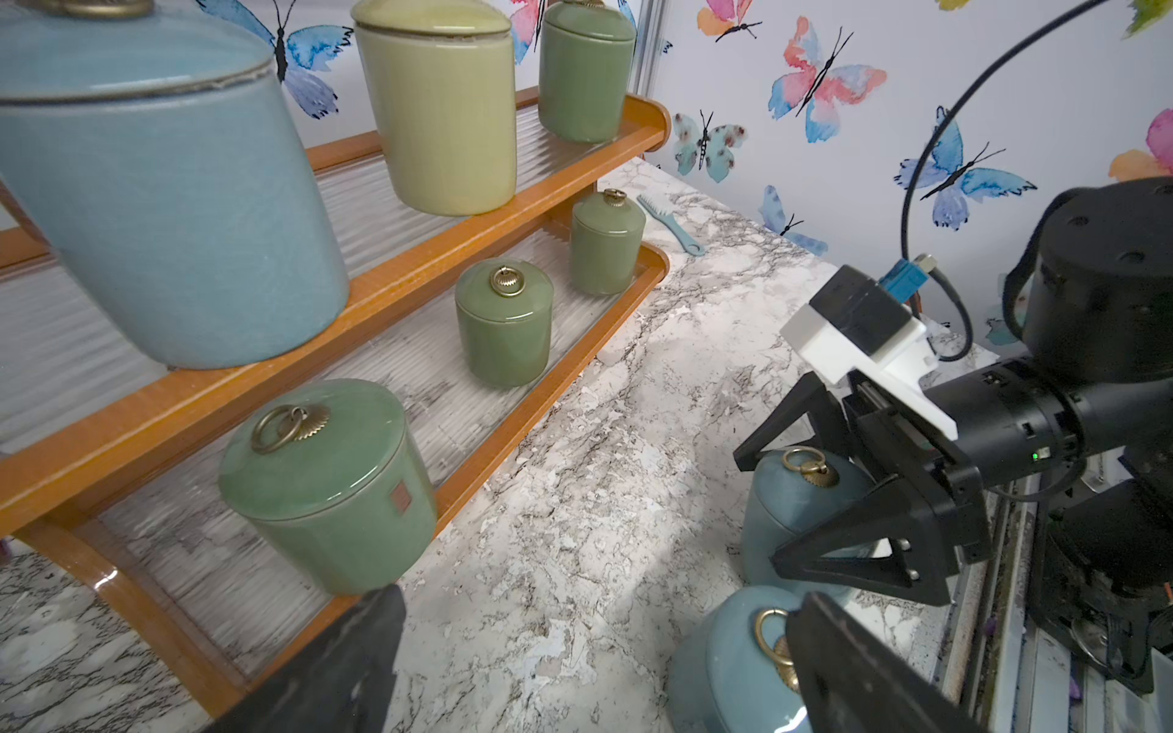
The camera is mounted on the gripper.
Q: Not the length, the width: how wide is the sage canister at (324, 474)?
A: 10.8cm
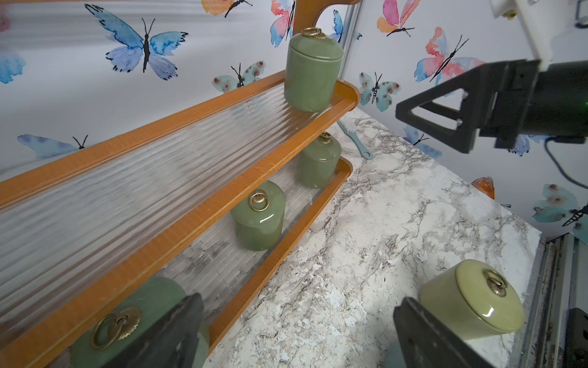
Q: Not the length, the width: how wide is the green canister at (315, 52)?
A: 7.0cm
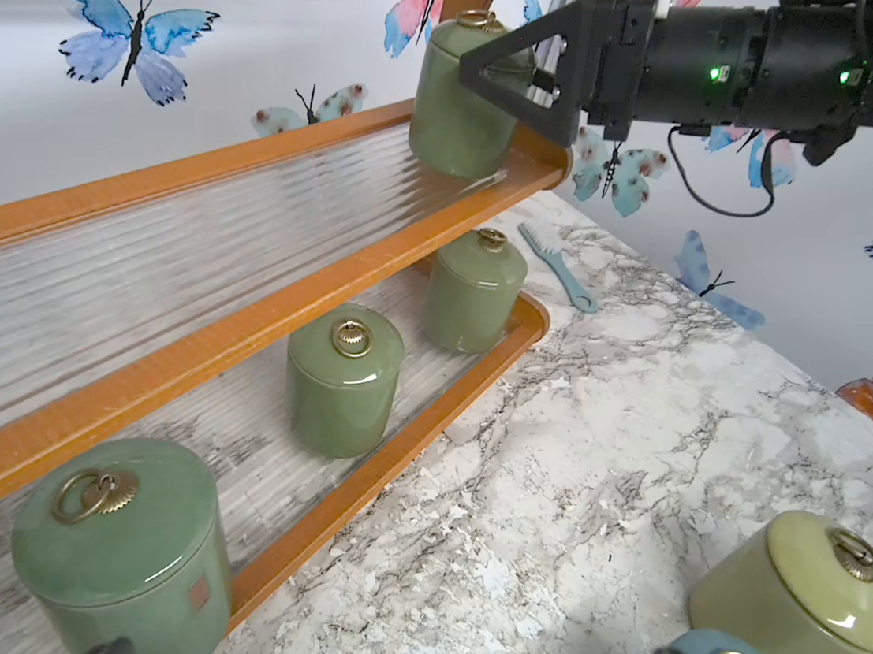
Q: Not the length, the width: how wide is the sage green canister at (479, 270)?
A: 7.1cm
